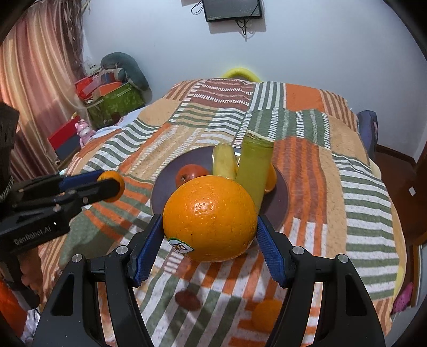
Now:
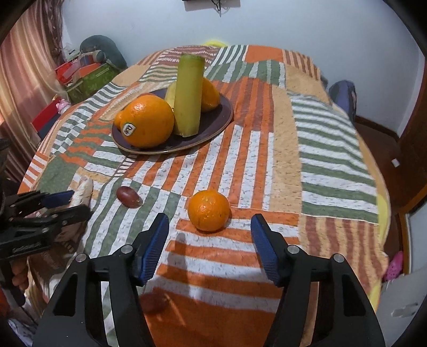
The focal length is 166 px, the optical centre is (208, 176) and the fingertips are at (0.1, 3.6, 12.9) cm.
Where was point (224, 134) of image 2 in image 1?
[284, 230]
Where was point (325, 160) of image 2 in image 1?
[366, 250]
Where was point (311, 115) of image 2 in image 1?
[357, 192]
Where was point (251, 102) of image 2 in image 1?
[303, 177]
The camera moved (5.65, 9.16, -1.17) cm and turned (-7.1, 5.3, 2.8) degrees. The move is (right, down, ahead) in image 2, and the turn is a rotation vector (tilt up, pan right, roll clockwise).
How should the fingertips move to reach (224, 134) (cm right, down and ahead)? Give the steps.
In image 1: (284, 230)
Lens distortion: too large to triangulate
Depth ~ 20.5 cm
Right of the camera ~ 2.0 cm
Down from the camera ~ -5.4 cm
Offset = (right, down, depth) - fingertips = (2.0, -5.4, 20.5) - (0.1, 3.6, 12.9) = (1.9, -9.0, 7.6) cm
Would the fingertips close on that exact spot? no
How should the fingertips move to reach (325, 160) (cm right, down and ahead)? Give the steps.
In image 1: (366, 250)
Lens distortion: too large to triangulate
Depth ~ 17.0 cm
Right of the camera ~ 14.8 cm
Down from the camera ~ -2.0 cm
Offset = (right, down, depth) - fingertips = (14.8, -2.0, 17.0) - (0.1, 3.6, 12.9) = (14.7, -5.6, 4.1) cm
Would the fingertips close on that exact spot? no
